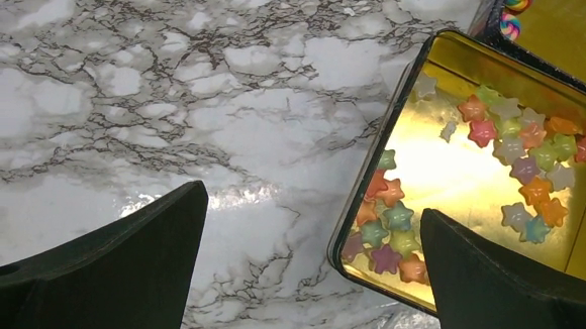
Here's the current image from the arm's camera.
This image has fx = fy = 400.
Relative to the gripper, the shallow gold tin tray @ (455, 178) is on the right.
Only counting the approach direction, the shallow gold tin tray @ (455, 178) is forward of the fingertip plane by 0.100 meters.
